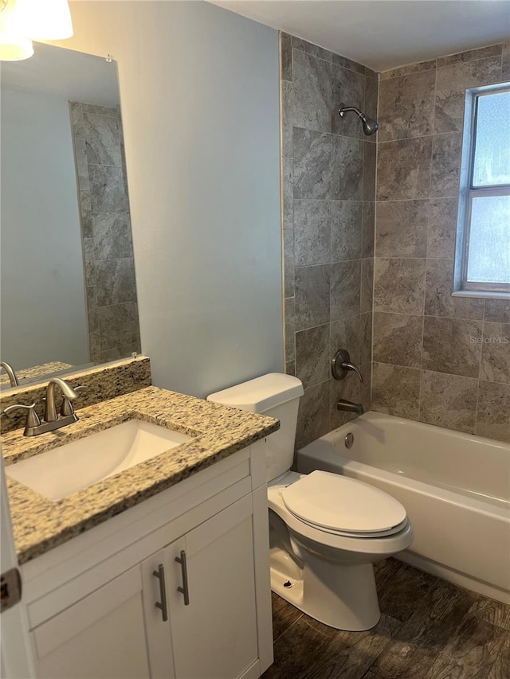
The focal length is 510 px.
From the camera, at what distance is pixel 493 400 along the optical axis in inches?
105

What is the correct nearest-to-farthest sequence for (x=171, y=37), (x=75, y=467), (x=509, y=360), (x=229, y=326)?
(x=75, y=467)
(x=171, y=37)
(x=229, y=326)
(x=509, y=360)

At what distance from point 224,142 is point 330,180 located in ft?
2.46

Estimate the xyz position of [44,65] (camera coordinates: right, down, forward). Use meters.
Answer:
(-0.60, -0.78, 1.46)

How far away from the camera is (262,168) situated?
7.19 ft

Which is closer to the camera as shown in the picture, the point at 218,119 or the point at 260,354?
the point at 218,119

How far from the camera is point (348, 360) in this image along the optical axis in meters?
2.86

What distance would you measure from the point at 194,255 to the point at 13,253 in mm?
689

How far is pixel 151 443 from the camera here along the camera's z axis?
1572mm

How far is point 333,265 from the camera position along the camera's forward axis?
2.67 metres

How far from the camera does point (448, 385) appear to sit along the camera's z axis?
283 centimetres

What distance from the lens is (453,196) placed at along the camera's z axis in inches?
104

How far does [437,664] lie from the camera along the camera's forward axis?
1799 millimetres

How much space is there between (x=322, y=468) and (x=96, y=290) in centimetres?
142

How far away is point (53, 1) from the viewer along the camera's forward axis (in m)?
1.33

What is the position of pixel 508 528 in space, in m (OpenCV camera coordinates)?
(0.99, 0.74, 1.98)

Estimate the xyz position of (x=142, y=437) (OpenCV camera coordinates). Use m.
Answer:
(-0.35, 0.31, 1.60)

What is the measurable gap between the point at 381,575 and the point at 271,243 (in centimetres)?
156

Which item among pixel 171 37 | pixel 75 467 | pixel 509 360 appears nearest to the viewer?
pixel 75 467

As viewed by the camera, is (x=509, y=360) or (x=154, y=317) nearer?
(x=154, y=317)

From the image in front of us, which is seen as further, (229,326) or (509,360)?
(509,360)

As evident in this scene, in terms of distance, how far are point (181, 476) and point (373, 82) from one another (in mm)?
2455

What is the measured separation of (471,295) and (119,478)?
2.13m
